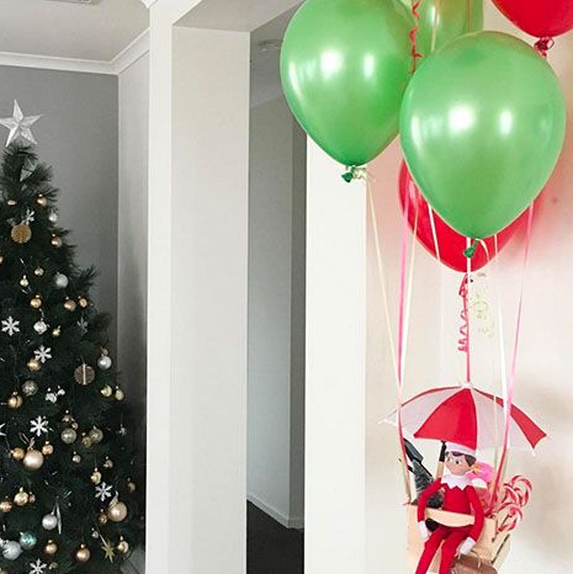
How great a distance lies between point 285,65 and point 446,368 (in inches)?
31.0

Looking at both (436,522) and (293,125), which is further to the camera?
(293,125)

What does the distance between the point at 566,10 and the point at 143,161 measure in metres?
3.10

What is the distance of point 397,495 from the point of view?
6.15 feet

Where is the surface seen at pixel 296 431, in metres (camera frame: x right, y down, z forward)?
(0.05, 0.82, 5.23)

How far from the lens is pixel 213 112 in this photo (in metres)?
3.17

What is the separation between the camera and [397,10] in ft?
4.28

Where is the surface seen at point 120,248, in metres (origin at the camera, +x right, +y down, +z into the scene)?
(-0.83, -0.19, 4.54)

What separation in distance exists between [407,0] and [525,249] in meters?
0.49

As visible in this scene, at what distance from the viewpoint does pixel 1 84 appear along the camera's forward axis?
4358 millimetres

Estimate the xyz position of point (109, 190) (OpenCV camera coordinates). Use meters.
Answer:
(-0.89, -0.49, 4.57)

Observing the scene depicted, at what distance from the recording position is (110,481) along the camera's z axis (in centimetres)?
381

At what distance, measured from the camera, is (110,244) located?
4585 mm

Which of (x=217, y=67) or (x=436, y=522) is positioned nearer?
(x=436, y=522)

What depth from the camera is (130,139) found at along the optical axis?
4.38 meters

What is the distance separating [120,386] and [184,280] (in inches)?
51.9

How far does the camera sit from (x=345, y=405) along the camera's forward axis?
1.94 metres

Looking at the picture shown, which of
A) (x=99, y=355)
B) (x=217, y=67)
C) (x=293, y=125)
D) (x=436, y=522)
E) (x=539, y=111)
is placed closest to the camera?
(x=539, y=111)

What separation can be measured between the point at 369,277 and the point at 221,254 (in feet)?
4.60

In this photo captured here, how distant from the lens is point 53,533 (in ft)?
12.0

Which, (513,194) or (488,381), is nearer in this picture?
(513,194)

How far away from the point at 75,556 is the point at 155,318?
1.11m

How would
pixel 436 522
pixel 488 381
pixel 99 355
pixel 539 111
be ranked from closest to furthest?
pixel 539 111 → pixel 436 522 → pixel 488 381 → pixel 99 355
